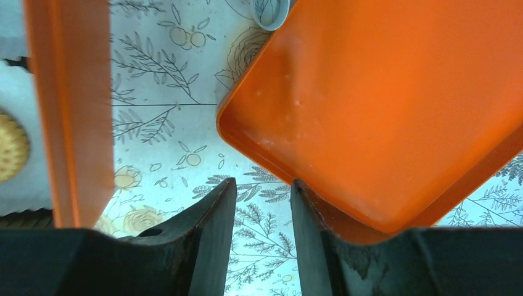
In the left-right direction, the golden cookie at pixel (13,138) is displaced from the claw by 133 mm left.
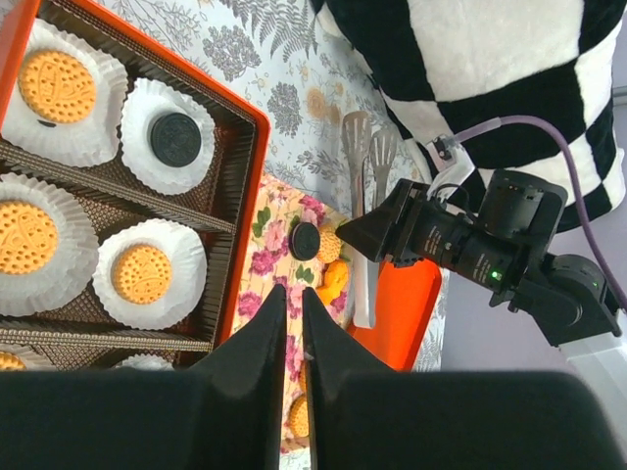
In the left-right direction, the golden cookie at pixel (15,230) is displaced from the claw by 184 mm left.
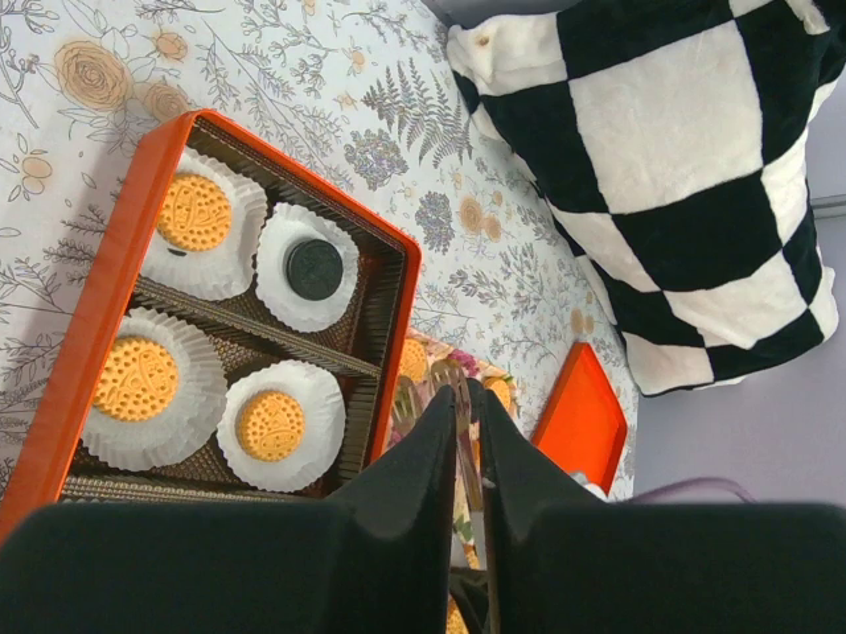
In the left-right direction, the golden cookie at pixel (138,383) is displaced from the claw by 192 mm left.
